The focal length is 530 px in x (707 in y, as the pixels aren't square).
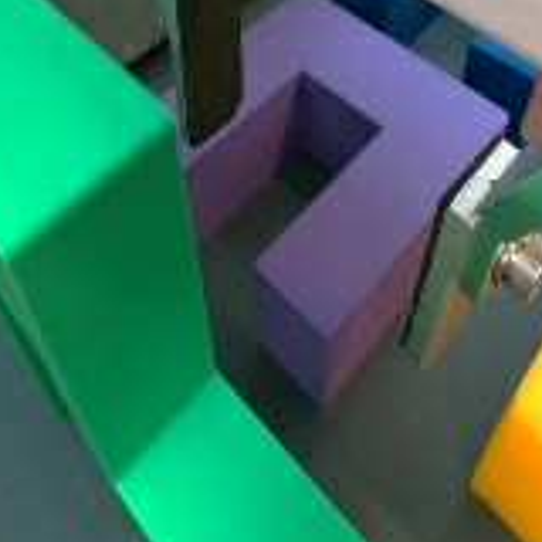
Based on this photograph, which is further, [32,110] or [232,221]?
[232,221]

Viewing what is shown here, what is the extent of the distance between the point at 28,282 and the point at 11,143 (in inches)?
0.69

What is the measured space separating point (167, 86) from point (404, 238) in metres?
0.139

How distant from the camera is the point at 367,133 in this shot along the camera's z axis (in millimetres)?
196

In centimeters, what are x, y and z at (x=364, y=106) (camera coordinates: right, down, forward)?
(3.4, -4.4, 19.4)

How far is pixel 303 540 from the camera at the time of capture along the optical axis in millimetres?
104

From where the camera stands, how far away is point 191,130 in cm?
17.7

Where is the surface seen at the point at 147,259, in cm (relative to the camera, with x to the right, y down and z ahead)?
(-2.1, -0.1, 9.1)

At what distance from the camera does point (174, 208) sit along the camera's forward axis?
9.1 centimetres

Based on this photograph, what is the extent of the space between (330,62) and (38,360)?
5.20 inches

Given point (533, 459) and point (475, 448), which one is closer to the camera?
point (533, 459)

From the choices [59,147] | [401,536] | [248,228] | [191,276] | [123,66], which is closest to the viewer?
[59,147]

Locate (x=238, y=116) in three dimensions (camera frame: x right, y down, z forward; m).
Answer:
(-0.012, -0.042, 0.195)

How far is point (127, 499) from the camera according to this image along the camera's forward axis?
0.359 feet

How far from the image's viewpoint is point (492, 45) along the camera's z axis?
21.1 cm

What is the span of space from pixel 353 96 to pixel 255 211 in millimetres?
50

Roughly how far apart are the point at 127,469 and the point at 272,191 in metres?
0.123

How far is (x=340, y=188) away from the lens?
174 mm

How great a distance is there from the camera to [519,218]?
0.106 m

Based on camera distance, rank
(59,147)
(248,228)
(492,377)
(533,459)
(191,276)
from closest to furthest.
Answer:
(59,147)
(191,276)
(533,459)
(492,377)
(248,228)

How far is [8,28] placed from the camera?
3.79 inches

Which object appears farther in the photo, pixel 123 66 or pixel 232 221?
pixel 123 66

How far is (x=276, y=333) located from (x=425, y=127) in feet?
0.252
